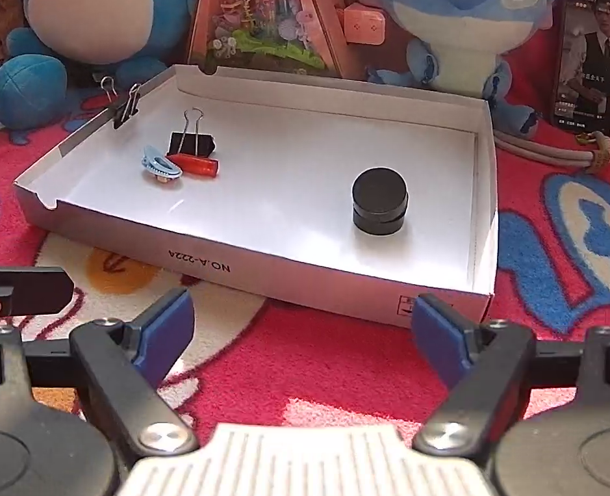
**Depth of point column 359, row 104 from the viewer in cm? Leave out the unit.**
41

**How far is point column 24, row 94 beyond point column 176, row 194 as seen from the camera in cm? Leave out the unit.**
5

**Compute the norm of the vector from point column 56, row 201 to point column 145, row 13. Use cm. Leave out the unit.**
24

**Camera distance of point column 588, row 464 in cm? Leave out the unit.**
5

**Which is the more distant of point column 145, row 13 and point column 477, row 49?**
point column 145, row 13

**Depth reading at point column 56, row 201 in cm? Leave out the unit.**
28

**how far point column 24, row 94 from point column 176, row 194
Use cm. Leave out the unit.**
21

